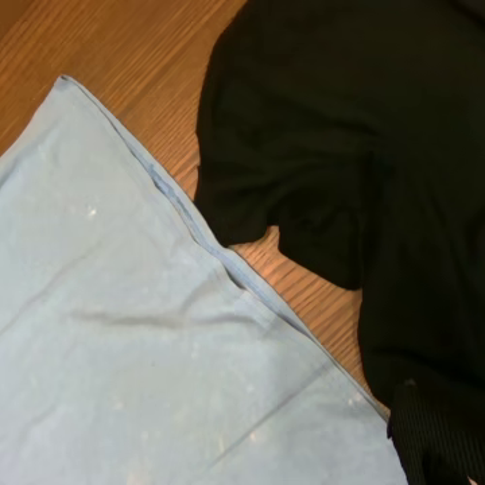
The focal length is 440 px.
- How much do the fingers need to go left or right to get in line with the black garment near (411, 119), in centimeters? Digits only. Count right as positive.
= +18.0
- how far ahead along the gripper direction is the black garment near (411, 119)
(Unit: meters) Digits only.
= 0.292
